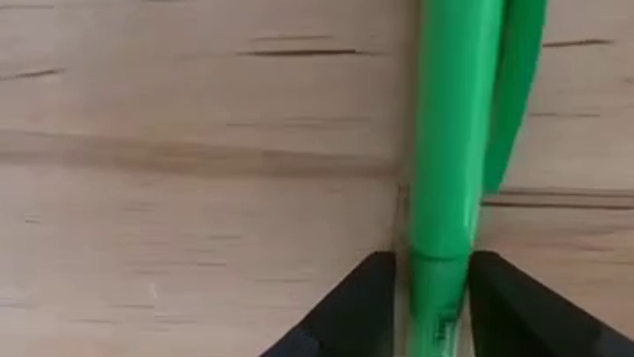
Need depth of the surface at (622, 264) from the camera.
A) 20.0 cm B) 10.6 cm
B

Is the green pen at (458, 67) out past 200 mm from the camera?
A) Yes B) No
B

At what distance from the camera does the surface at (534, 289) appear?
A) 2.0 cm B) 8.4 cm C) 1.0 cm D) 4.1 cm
B

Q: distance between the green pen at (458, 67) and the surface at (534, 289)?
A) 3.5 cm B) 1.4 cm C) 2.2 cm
A

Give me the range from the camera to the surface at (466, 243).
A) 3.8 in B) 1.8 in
A

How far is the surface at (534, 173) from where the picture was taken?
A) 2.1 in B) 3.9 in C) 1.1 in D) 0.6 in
B

